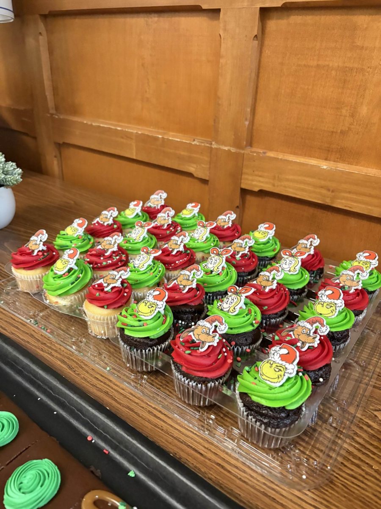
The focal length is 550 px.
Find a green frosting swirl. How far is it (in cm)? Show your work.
Pixel: (272, 393)
Endpoints: (239, 382), (309, 395)
Size in the image = sqrt((309 - 239)^2 + (395 - 382)^2) = 71 px
Actual size ≈ 7.0 cm
Distance from the camera = focal length * actual size / size in the image = 550 * 7.0 / 71 = 54.2 cm
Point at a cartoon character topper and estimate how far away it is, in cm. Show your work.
Pixel: (307, 331)
Endpoints: (281, 337), (328, 326)
Size in the image = sqrt((328 - 281)^2 + (337 - 326)^2) = 48 px
Actual size ≈ 5.3 cm
Distance from the camera = focal length * actual size / size in the image = 550 * 5.3 / 48 = 60.7 cm
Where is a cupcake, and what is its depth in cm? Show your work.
Pixel: (271, 396)
Endpoints: (257, 444), (288, 344)
Size in the image = sqrt((288 - 257)^2 + (444 - 344)^2) = 105 px
Actual size ≈ 10.4 cm
Distance from the camera = focal length * actual size / size in the image = 550 * 10.4 / 105 = 54.5 cm
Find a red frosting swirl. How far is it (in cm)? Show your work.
Pixel: (202, 359)
Endpoints: (173, 350), (231, 364)
Size in the image = sqrt((231 - 173)^2 + (364 - 350)^2) = 60 px
Actual size ≈ 6.3 cm
Distance from the camera = focal length * actual size / size in the image = 550 * 6.3 / 60 = 57.8 cm
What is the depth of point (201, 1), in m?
0.87
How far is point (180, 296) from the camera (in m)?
0.68
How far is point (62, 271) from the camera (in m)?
0.72
